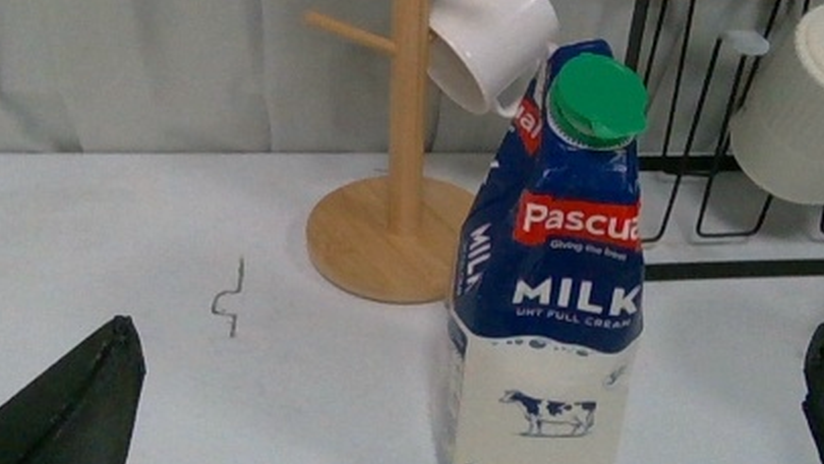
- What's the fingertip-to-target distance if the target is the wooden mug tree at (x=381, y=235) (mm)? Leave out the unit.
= 423
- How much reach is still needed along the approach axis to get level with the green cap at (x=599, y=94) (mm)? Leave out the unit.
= 163
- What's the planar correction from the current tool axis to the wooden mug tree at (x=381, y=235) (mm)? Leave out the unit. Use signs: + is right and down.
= -10, 236
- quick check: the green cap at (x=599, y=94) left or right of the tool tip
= right
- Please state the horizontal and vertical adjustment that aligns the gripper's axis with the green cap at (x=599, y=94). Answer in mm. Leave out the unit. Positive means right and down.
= 62, 46
